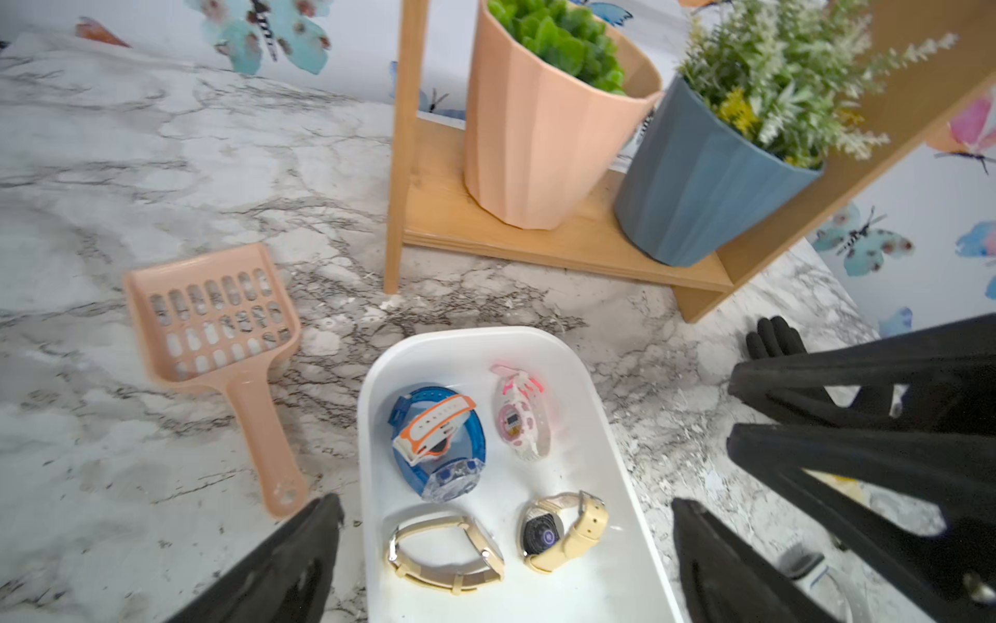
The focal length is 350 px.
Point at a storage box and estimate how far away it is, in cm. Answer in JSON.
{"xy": [469, 334], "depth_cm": 25.0}
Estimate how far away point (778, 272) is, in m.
0.57
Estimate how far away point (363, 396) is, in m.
0.21
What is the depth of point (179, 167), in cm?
32.1
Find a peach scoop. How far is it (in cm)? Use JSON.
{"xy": [215, 334], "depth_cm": 25.8}
